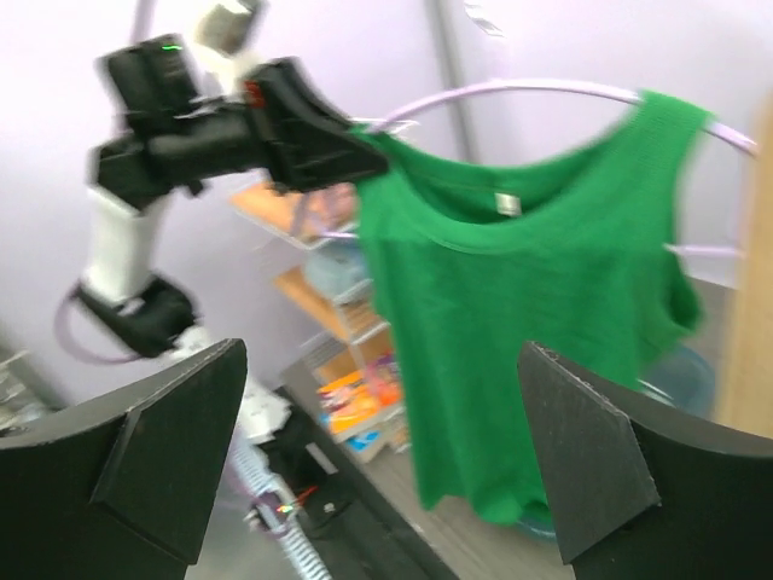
<question>how far forward must the claw go to be level with the small white tag located at (509, 204)
Roughly is fine.</question>
<answer>0.17 meters.</answer>
<question>The small white tag located at (509, 204), left or right of the fingertips, and how much? Roughly is fine.</question>
<answer>Right by 0.09 meters.</answer>
